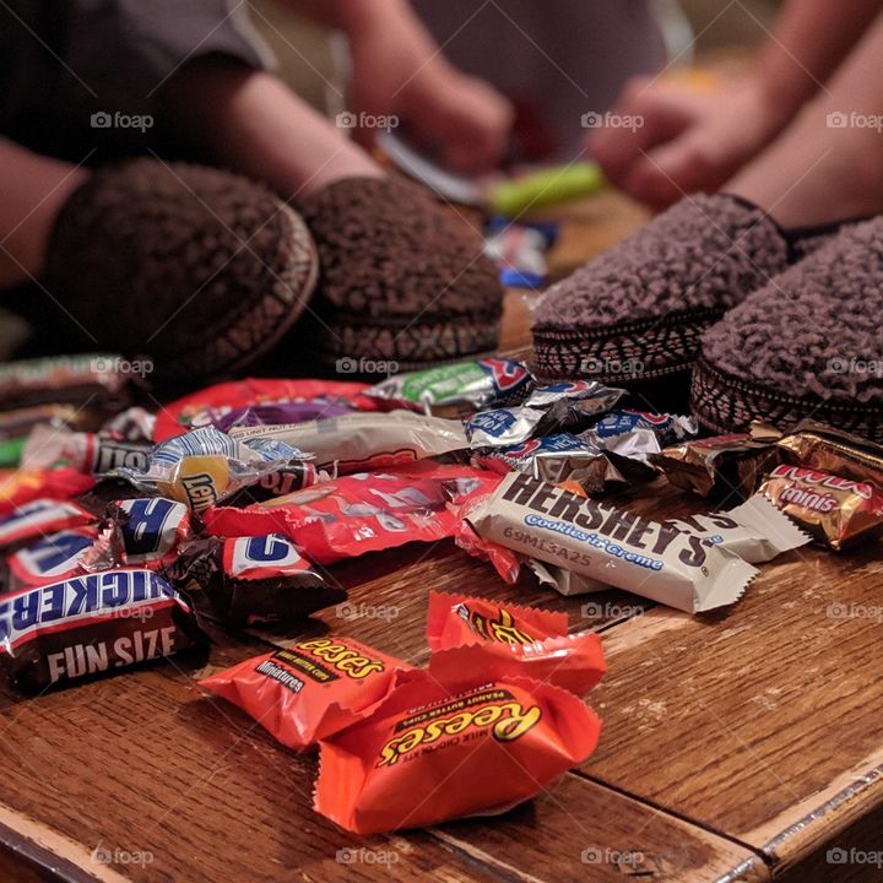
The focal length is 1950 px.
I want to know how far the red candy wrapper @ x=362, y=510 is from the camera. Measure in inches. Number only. 29.7
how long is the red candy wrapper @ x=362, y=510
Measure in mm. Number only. 113
